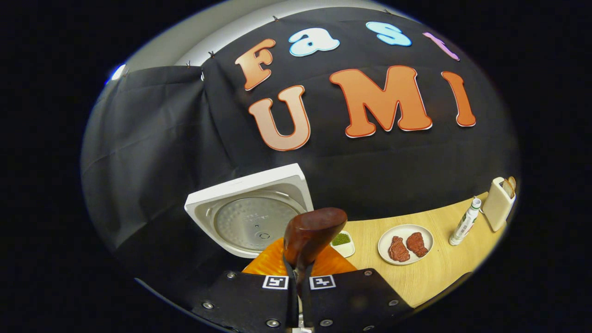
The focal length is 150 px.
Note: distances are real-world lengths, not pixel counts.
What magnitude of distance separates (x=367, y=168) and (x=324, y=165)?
0.191 meters

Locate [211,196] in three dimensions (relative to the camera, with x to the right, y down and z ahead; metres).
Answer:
(-0.128, 0.045, 0.189)

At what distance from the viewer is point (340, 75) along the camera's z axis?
45.2 cm

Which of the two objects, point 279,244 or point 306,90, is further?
point 306,90

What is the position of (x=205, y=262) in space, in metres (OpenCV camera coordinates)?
(-0.487, 0.561, 0.513)

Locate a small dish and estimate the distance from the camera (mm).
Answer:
[345, 248], 441 mm

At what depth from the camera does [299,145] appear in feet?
2.170

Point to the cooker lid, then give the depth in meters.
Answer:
(252, 210), 0.216 meters

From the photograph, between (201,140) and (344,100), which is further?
(201,140)

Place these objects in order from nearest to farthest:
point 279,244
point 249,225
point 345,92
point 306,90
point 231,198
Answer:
point 279,244
point 231,198
point 249,225
point 345,92
point 306,90

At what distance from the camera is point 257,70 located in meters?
0.569

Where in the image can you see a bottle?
(463,223)

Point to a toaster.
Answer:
[498,202]

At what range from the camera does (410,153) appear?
1.533ft

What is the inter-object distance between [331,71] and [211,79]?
0.771 m

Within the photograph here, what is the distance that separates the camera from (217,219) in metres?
0.208

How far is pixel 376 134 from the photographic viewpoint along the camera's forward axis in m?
0.504

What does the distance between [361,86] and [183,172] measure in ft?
2.977

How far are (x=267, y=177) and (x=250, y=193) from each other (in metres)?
0.034

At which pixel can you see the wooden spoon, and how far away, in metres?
(312, 238), 0.069 metres

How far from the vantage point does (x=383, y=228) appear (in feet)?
1.570

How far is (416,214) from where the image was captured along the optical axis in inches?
17.92
